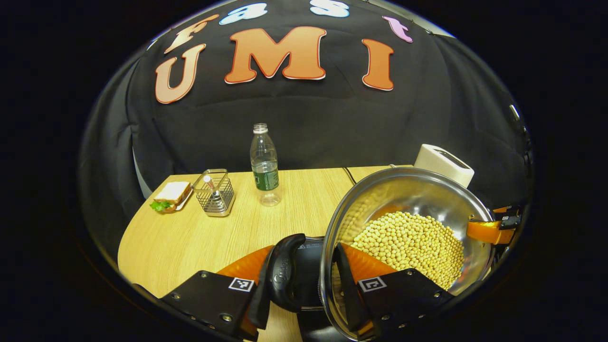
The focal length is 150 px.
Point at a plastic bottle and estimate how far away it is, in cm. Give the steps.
Pixel: (262, 152)
Opposite edges: (251, 166), (277, 163)
Span in pixels = sqrt((277 - 251)^2 + (166 - 163)^2) = 26 px
Real span ≈ 5.9 cm
Distance from the camera = focal length * real span / span in pixels = 150 * 5.9 / 26 = 34.0 cm
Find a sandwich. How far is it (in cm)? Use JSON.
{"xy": [174, 193], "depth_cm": 32.9}
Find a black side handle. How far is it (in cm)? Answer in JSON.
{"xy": [281, 260], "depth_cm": 10.0}
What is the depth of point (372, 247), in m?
0.157
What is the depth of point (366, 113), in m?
0.528
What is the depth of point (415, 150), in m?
0.643
